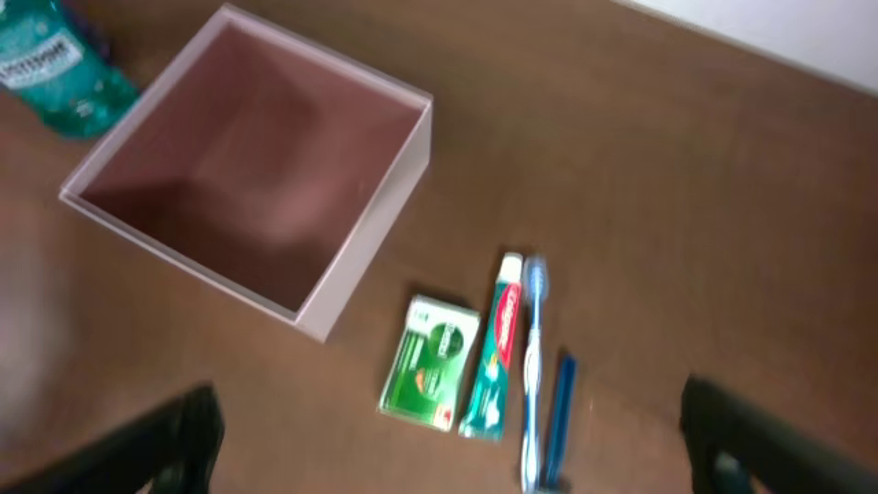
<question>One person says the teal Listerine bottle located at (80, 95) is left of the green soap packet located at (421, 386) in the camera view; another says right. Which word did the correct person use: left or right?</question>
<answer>Left</answer>
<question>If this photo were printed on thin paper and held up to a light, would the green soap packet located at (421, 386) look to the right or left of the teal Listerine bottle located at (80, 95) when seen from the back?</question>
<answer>Left</answer>
